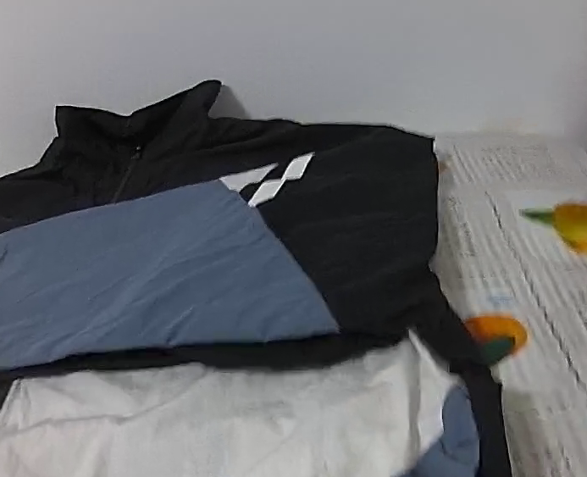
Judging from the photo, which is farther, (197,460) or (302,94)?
(302,94)

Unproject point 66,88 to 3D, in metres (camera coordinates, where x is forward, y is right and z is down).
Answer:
(0.525, -0.254, -0.173)

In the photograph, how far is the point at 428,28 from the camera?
469 mm

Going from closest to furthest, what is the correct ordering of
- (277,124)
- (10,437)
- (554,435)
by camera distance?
(554,435) → (10,437) → (277,124)

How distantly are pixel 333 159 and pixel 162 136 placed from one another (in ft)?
0.628

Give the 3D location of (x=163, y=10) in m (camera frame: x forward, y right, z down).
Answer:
(0.481, -0.138, -0.230)

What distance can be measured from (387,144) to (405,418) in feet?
0.869

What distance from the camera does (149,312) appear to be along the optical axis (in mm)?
277

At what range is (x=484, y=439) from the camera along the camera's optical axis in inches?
6.88

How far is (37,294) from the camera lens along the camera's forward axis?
32.9 centimetres

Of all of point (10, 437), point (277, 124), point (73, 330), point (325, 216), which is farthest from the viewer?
point (277, 124)

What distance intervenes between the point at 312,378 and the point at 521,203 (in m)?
0.224

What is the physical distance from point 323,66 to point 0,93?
37.2cm

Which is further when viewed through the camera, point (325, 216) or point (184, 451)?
point (325, 216)

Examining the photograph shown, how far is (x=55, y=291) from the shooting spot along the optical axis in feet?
1.070

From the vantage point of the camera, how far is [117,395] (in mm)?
256

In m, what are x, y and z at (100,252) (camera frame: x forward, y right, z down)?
(0.358, -0.139, 0.005)

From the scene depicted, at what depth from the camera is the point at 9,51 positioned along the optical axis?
50.3 centimetres

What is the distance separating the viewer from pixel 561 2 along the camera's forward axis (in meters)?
0.432

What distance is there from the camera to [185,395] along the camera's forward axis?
9.78 inches

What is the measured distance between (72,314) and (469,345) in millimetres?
235

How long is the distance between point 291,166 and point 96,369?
22.3 centimetres

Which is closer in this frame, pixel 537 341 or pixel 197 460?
pixel 197 460
